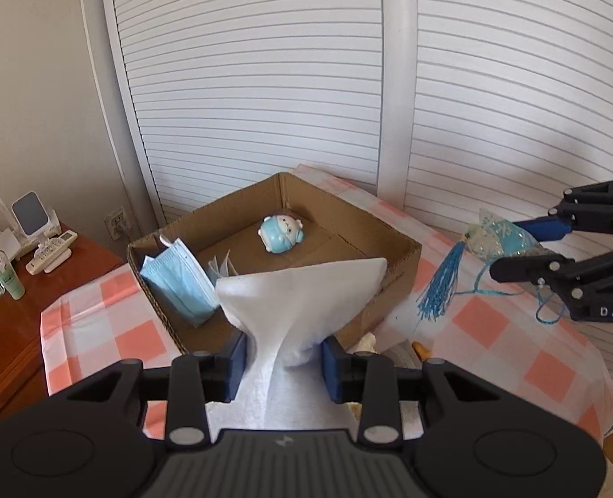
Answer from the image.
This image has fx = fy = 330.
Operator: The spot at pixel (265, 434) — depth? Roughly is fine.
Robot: I'd estimate 6 cm.
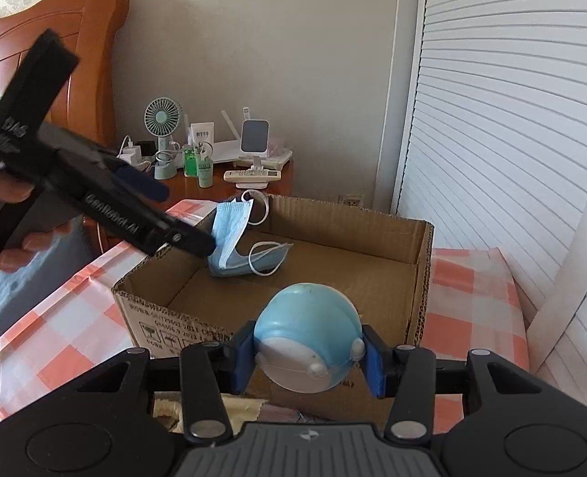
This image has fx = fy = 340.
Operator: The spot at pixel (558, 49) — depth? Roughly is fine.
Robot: I'd estimate 28 cm.
